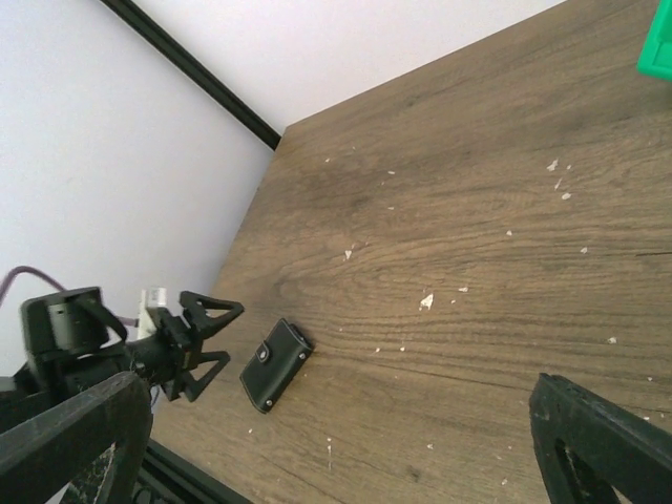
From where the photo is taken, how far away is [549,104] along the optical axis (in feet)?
1.557

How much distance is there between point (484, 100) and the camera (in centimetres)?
55.3

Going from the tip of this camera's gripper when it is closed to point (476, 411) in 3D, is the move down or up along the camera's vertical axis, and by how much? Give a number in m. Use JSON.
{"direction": "down", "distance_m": 0.105}

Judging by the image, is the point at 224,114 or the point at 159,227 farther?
the point at 224,114

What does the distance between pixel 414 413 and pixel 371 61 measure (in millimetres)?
604

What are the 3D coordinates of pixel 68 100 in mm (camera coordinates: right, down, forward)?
(-464, -265, 709)

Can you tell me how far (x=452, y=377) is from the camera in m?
0.386

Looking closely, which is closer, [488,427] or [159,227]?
[488,427]

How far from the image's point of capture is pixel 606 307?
1.080 feet

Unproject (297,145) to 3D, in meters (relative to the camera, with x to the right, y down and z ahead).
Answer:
(-0.078, -0.227, 0.875)

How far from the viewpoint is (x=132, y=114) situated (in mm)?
785

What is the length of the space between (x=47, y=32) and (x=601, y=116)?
2.781 ft

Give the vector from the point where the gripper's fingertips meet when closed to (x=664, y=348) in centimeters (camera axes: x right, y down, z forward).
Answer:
(23.6, 3.5, 19.6)

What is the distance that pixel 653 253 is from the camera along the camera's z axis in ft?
1.068

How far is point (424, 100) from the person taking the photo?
25.46 inches

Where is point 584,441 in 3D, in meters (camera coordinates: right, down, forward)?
(0.046, 0.035, 0.075)

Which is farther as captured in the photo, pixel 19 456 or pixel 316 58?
pixel 316 58

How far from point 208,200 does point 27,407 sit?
1.918 ft

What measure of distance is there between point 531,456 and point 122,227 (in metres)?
0.734

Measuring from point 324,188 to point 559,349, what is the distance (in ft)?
1.530

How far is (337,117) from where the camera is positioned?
32.26 inches

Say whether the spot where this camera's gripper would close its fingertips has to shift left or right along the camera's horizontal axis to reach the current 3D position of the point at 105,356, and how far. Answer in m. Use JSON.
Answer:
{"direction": "left", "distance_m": 0.237}

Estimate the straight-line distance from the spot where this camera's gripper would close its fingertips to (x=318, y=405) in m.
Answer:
0.408

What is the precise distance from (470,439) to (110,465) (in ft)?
1.089

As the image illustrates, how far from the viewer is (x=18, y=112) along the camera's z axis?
0.658 metres

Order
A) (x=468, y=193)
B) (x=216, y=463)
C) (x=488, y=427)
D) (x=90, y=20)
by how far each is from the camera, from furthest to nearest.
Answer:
1. (x=90, y=20)
2. (x=216, y=463)
3. (x=468, y=193)
4. (x=488, y=427)

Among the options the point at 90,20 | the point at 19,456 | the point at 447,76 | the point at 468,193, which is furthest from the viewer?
the point at 90,20
